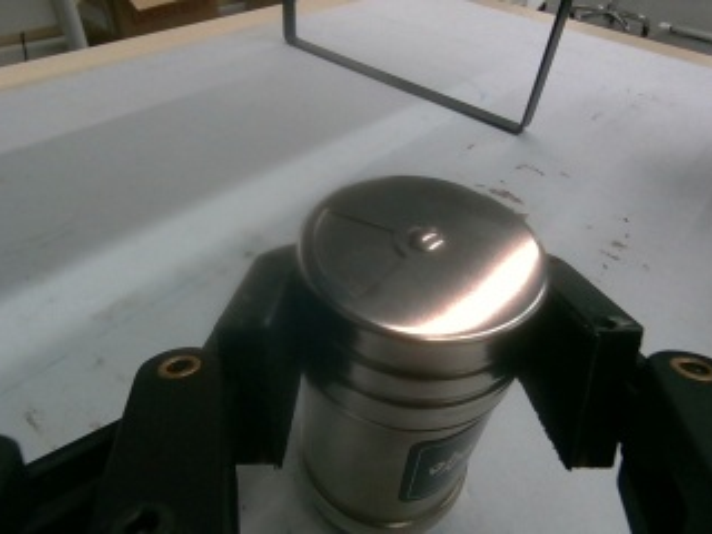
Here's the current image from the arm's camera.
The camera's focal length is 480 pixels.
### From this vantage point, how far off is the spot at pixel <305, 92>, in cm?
31 cm.

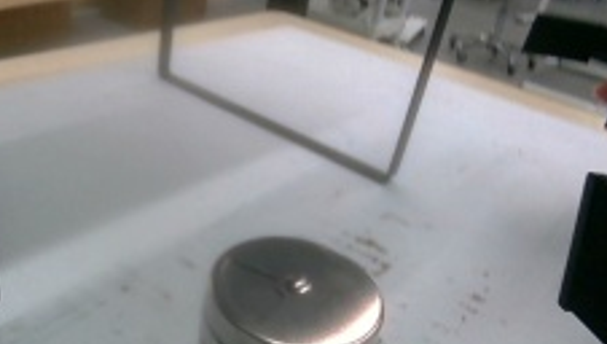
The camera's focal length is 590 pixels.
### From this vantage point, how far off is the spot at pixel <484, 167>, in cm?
41 cm.

